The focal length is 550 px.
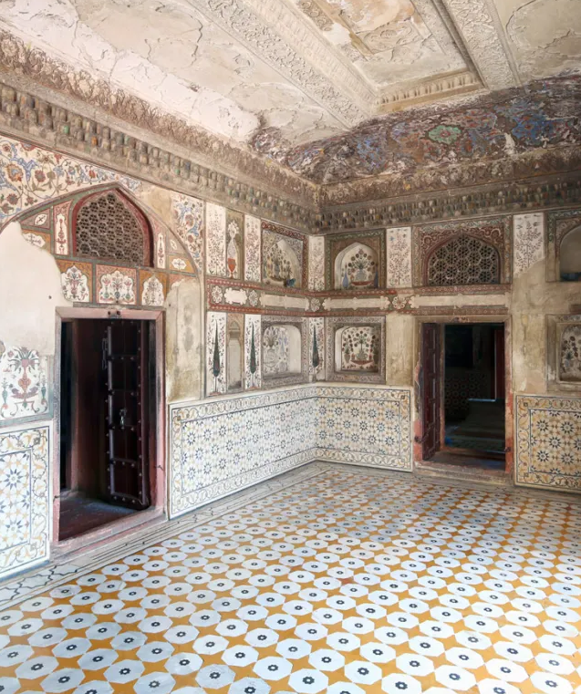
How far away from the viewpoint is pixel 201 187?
4811 millimetres

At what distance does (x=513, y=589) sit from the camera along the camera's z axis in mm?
3366

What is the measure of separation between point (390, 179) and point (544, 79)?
2.05 meters

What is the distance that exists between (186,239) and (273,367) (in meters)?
1.88

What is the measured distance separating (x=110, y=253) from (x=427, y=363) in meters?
3.69

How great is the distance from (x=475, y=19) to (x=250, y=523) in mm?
3939

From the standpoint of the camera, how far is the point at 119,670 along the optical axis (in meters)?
2.56

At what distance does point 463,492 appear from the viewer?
541 cm

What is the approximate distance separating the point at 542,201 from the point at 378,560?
3.75 m

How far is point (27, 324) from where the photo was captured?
351 cm

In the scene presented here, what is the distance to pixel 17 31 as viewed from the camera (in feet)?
10.3

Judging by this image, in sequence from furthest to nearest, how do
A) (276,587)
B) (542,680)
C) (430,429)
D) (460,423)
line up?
1. (460,423)
2. (430,429)
3. (276,587)
4. (542,680)

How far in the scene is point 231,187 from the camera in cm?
516

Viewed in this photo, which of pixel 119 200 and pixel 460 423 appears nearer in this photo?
pixel 119 200

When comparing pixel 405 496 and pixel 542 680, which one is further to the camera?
pixel 405 496

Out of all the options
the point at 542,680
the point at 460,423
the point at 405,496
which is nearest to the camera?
the point at 542,680

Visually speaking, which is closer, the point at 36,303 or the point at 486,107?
the point at 36,303

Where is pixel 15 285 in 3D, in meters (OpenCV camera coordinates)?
(-1.71, -0.38, 3.42)

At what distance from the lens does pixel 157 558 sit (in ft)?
12.5

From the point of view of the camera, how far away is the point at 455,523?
4.52 meters

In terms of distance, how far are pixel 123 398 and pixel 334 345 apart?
2.73m

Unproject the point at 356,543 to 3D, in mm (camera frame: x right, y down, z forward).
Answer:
(479, 1428, 4084)

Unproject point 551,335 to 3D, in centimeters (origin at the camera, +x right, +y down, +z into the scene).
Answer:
(254, -12, 532)
